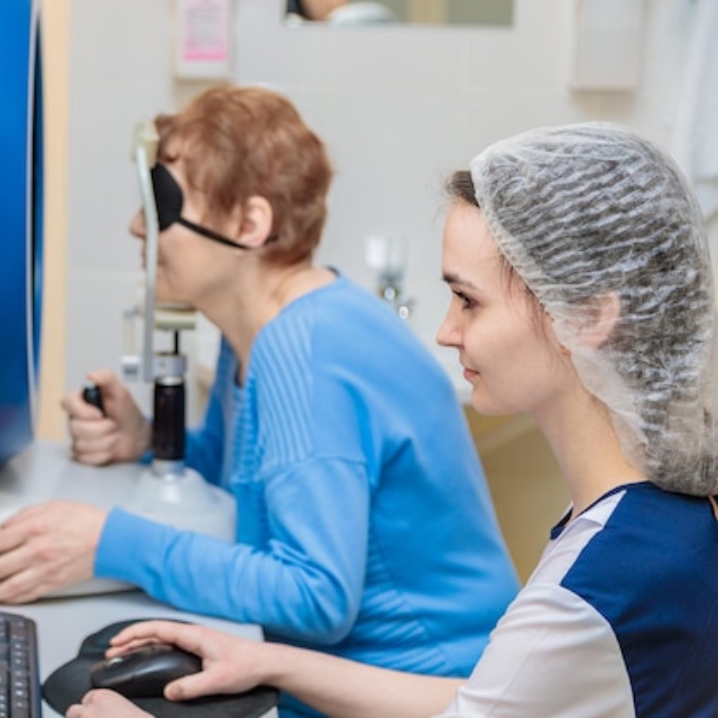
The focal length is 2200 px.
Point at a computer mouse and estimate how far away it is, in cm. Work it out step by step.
Position in the image: (143, 670)
Edges: (90, 680), (200, 660)
Size in pixels = √((200 - 90)² + (680 - 660)²) = 112 px
Actual size ≈ 10.0 cm
Depth = focal length × actual size / size in pixels = 2200 × 10.0 / 112 = 196.4 cm
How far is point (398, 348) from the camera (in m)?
2.259
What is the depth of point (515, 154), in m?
1.833
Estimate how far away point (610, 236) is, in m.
1.781
